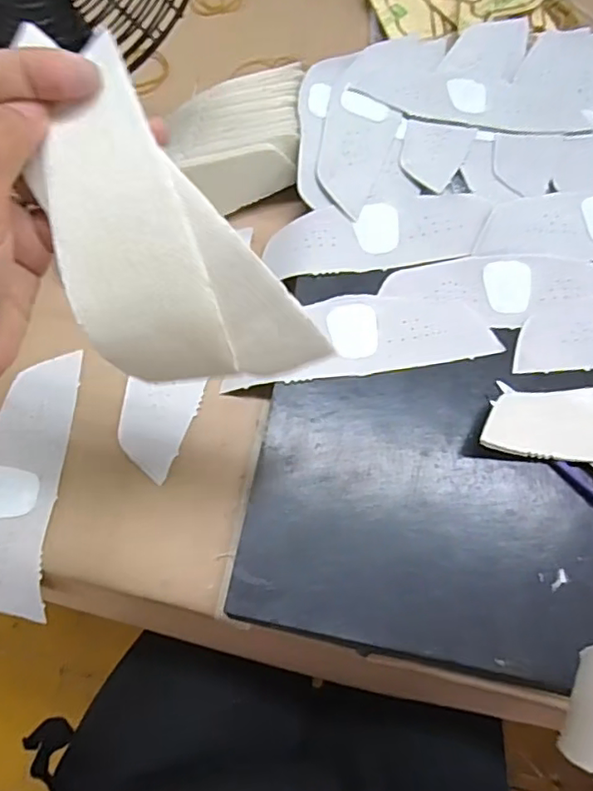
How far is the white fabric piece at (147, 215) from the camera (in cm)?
24.5
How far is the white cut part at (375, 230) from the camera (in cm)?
44.1
